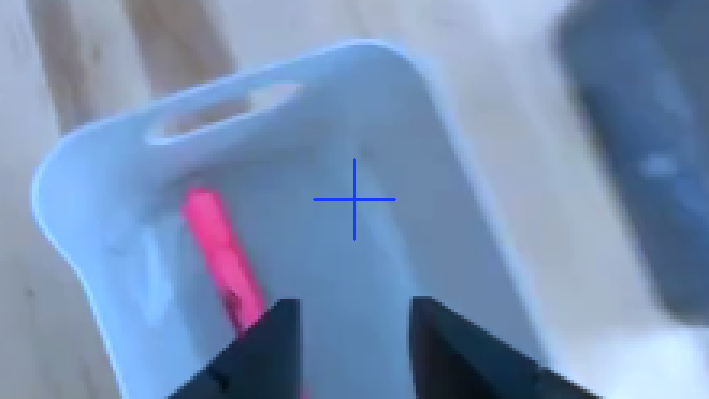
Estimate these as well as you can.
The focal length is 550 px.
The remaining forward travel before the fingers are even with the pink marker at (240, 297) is 112 millimetres.
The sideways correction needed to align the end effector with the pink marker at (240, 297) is 39 millimetres to the left.
